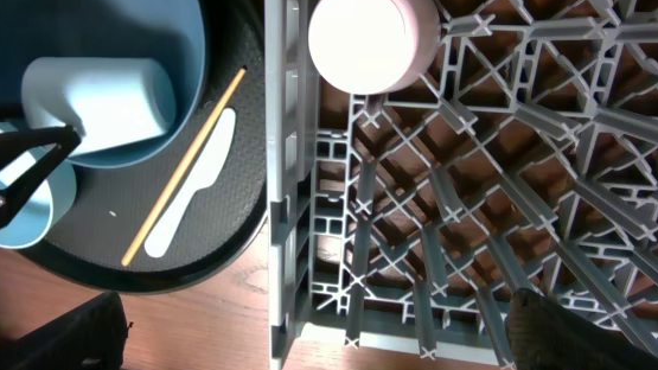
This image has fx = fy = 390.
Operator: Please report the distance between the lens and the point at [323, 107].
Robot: around 30.7cm
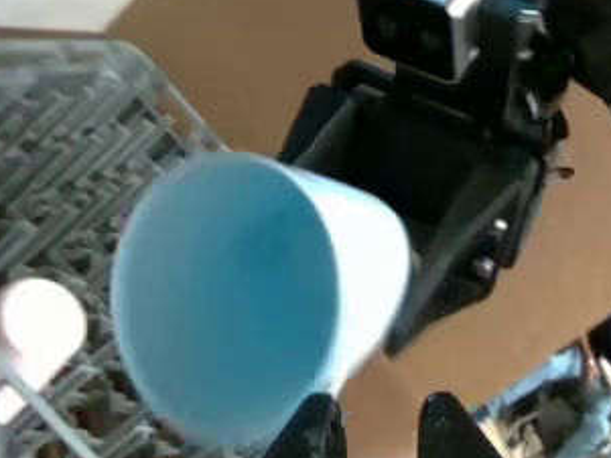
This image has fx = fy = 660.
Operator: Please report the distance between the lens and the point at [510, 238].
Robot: around 24.3cm
